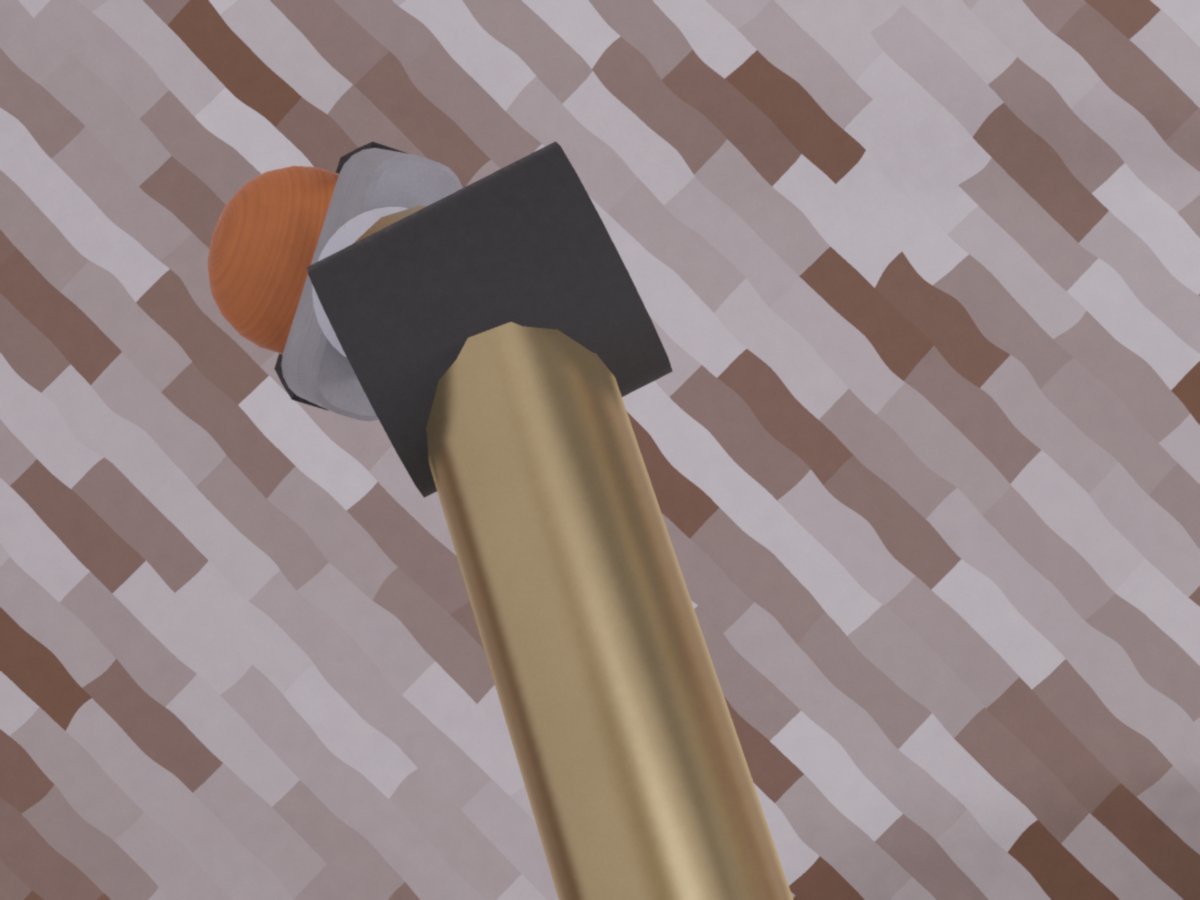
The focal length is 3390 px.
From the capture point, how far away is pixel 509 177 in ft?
3.500

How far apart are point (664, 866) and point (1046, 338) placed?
0.600 meters

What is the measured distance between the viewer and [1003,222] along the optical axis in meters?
1.489

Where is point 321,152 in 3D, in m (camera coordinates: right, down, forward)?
(-0.122, -0.131, 1.491)

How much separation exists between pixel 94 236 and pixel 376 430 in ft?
0.494

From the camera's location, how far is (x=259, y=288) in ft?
4.098

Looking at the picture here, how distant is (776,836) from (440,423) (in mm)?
488

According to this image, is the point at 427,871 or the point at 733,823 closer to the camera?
the point at 733,823

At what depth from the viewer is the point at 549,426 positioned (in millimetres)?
1023

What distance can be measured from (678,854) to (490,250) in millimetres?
213

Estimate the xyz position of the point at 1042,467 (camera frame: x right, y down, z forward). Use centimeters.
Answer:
(19.4, 0.8, 148.6)

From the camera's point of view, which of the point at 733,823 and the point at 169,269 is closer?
the point at 733,823

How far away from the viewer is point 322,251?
1.174 meters

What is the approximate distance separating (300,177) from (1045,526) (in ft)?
1.321

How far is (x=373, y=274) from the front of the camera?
1.055 meters

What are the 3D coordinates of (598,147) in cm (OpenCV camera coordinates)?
(-0.1, -13.3, 149.1)

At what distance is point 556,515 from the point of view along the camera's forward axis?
1.005m

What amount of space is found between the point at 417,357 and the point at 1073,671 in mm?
526

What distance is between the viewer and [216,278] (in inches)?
49.77

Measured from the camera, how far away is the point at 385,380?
1045 millimetres

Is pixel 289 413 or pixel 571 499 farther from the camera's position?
pixel 289 413
